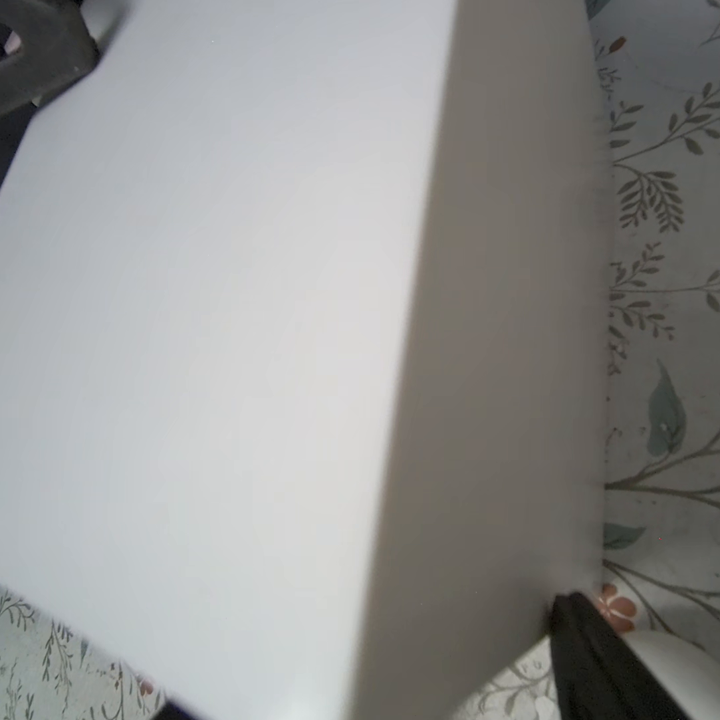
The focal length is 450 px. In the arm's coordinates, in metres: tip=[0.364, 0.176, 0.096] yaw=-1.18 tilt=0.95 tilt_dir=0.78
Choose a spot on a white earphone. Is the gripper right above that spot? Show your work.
White earphone: at (698, 688)
Spot straight below the gripper: (427, 616)
Error right in the picture: about 0.048 m
Error up in the picture: about -0.021 m
Picture right, in the arm's axes = (cos(yaw), sin(yaw)) = (cos(-1.18), sin(-1.18)) = (0.381, -0.925)
Picture up, in the arm's axes = (-sin(yaw), cos(yaw)) = (0.925, 0.381)
Move = error right * picture right + error up * picture up = 0.048 * (0.381, -0.925) + (-0.021) * (0.925, 0.381) = (-0.001, -0.052) m
New position = tip + move = (0.364, 0.176) + (-0.001, -0.052) = (0.363, 0.124) m
Distance to move = sqrt((-0.001)^2 + (-0.052)^2) = 0.052 m
Lined up (within 0.02 m)? 0.052 >= 0.02, so no
